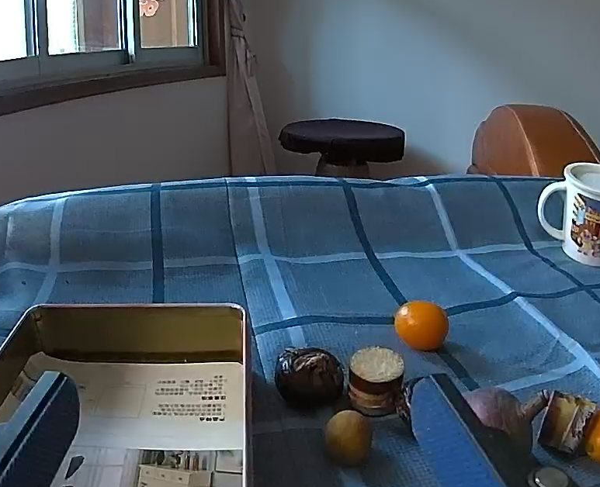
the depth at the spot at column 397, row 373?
The camera is 27.0 cm from the spot at column 397, row 373.
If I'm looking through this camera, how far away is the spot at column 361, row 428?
23.6 cm from the camera.
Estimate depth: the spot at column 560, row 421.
It's 22.8 cm away.
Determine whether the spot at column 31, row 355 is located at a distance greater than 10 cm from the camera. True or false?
True
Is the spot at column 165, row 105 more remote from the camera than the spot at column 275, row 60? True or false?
False
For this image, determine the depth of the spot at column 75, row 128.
Roughly 143.2 cm.
